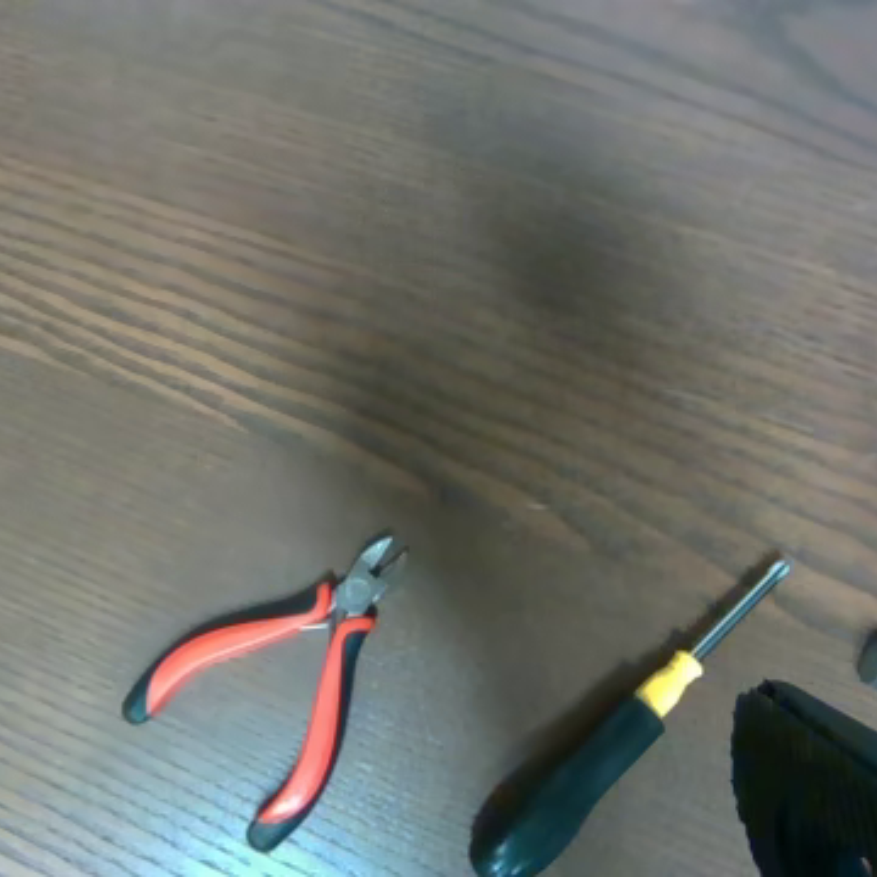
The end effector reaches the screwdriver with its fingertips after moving 5.5 cm right, 15.3 cm down and 9.9 cm forward.
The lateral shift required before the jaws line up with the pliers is 0.6 cm left.
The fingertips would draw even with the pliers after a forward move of 15.4 cm.
